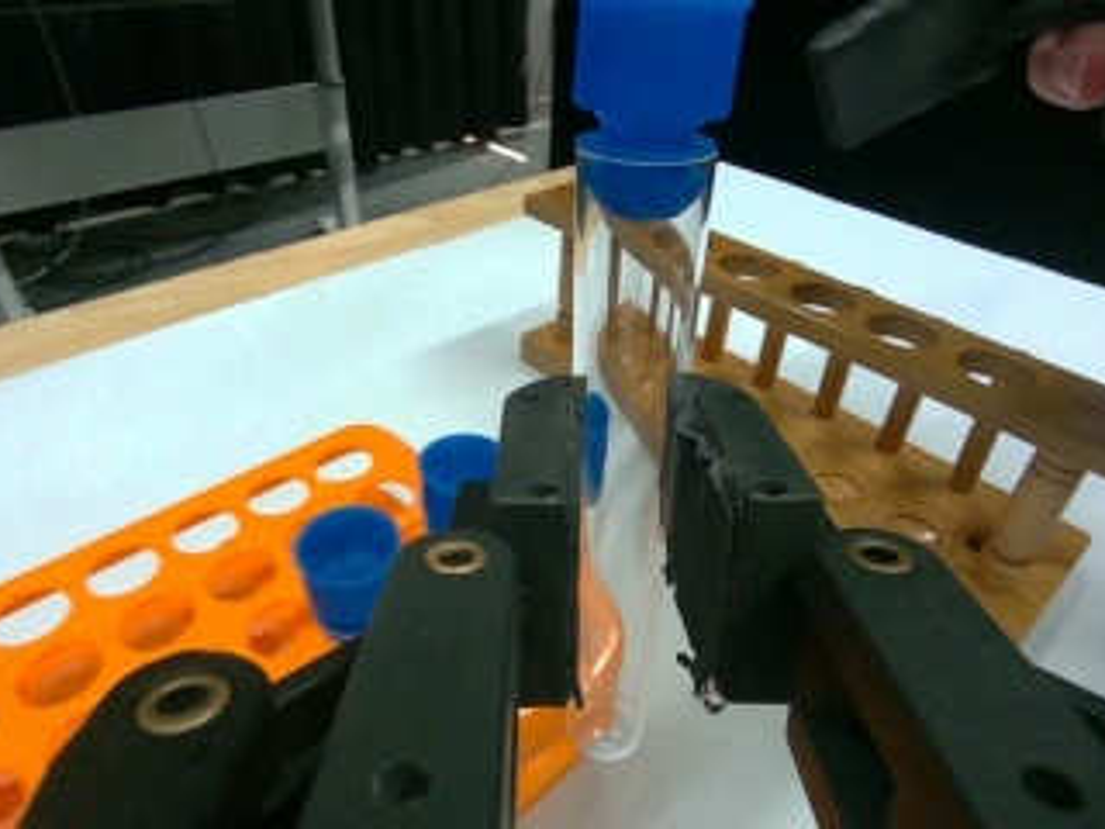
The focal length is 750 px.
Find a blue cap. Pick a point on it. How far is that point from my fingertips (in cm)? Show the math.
Where the fingertips would meet: pixel (616, 465), depth ≈ 11.4 cm
Blue cap: pixel (347, 547), depth ≈ 11.9 cm
Ahead = object depth - fingertip depth = 11.9 - 11.4 = 0.5 cm
Right of the fingertips ≈ -4.2 cm
Down from the fingertips ≈ 1.3 cm
Straight-line distance = sqrt(ahead^2 + right^2 + down^2) = sqrt(0.5^2 + (-4.2)^2 + 1.3^2) = 4.4 cm
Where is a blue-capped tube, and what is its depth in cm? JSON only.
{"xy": [657, 43], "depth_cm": 6.0}
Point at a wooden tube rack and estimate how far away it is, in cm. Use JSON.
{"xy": [996, 533], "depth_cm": 24.6}
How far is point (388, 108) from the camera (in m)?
2.30
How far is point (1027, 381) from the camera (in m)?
0.23
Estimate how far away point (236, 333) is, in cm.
38.8
